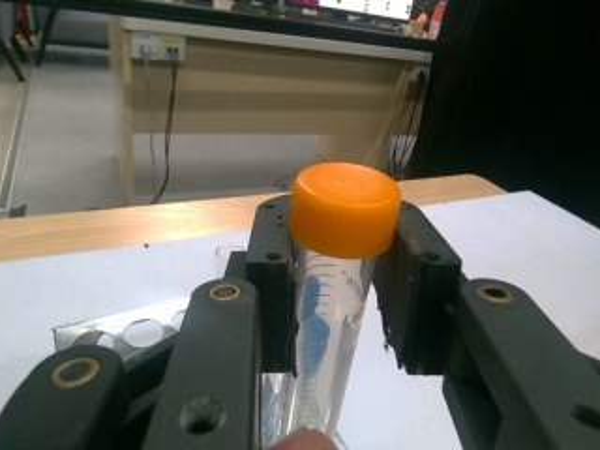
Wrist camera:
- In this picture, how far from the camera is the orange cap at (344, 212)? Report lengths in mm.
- 83 millimeters
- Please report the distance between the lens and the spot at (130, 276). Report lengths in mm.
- 334 millimeters
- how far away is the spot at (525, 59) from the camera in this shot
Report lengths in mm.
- 1314 millimeters
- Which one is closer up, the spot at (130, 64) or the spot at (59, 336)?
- the spot at (59, 336)
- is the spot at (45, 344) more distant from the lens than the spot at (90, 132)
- no
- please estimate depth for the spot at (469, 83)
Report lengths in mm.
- 1403 millimeters
